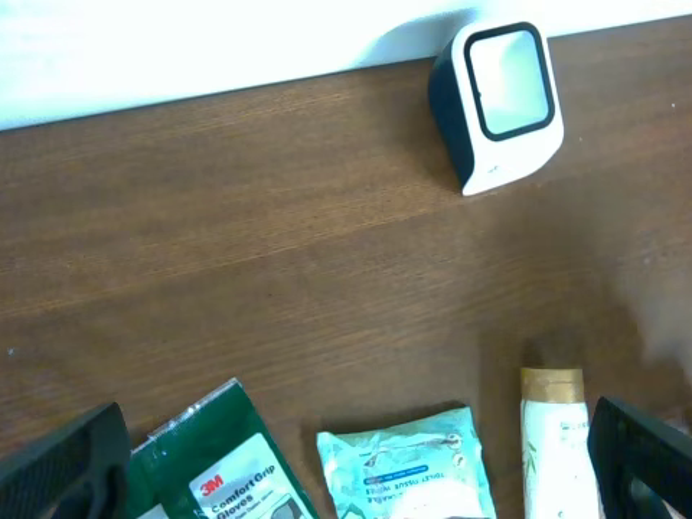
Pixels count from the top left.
Q: Which direction, left or right, would you tug the white tube to get it farther from the middle of the image?
(1) left (2) right
A: 2
Q: To centre the white tube in the photo, should the white tube be slid right or left, as seen from the camera?
(1) left (2) right
A: 1
